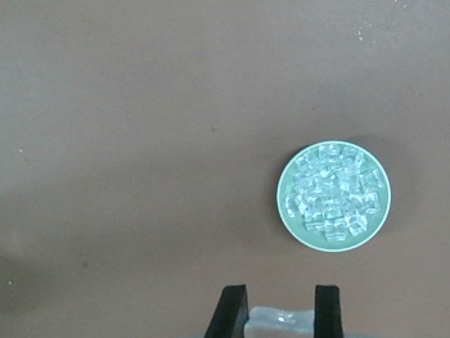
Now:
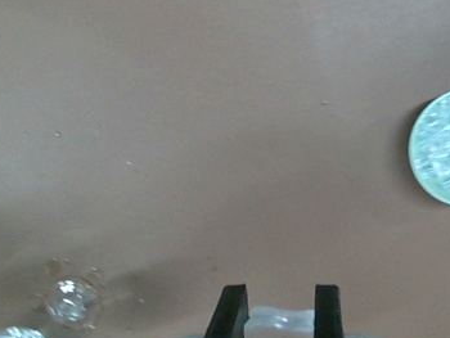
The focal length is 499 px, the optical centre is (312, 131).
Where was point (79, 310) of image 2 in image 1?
out of view
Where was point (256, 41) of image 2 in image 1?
[160, 60]
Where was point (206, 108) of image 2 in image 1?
[102, 113]
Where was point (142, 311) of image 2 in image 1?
[8, 293]
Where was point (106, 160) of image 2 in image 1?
out of view
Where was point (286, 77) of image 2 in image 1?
[182, 98]
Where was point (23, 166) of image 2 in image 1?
out of view
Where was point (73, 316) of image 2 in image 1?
out of view
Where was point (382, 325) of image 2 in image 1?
out of view
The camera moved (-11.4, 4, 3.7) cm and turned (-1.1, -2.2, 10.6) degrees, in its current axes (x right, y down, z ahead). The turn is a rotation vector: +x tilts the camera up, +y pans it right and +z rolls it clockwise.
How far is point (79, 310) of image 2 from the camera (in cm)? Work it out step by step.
In image 1: out of view, so can't triangulate
Estimated depth ≈ 63.7 cm
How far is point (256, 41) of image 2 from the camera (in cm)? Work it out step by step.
In image 1: (160, 60)
Lens distortion: small
With the camera's turn undone = (160, 60) rotated by (1.1, 2.2, -10.6) degrees = (169, 78)
Shift in x = 169 − 256 = -87 px
Pixels from centre = 169 − 312 = -143 px
Depth = (focal length × move right − pixels from centre × move ahead) / shift = (499 × (-11.4) − (-143) × 3.7) / (-87) = (-5688.6 − (-529.1)) / (-87) = -5159.5 / (-87) = 59.3 cm
